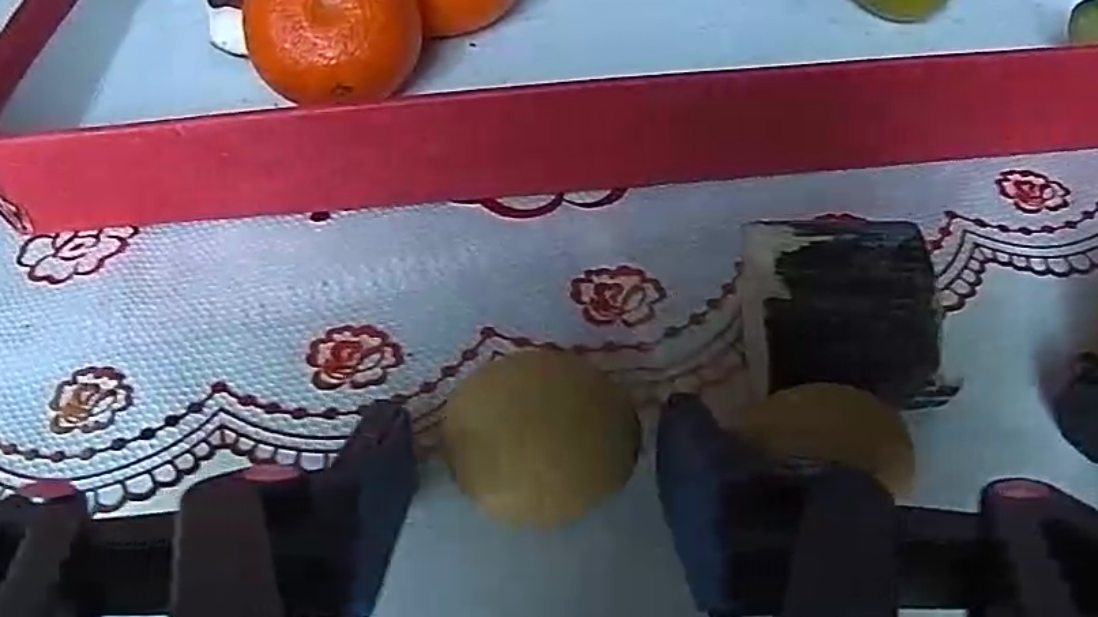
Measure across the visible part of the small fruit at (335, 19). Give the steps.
Physical span ≈ 4.4 cm
Endpoints: (243, 24), (421, 15)
Span in the image = sqrt((421 - 243)^2 + (24 - 15)^2) = 178 px
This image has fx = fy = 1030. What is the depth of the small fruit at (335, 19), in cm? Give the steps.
Depth = focal length * physical span / span in the image = 1030 * 4.4 / 178 = 25.5 cm
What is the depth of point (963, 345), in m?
0.18
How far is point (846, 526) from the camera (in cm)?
8.9
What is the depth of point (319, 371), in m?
0.19
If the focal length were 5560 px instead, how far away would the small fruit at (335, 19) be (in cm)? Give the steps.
Depth = focal length * physical span / span in the image = 5560 * 4.4 / 178 = 137.4 cm
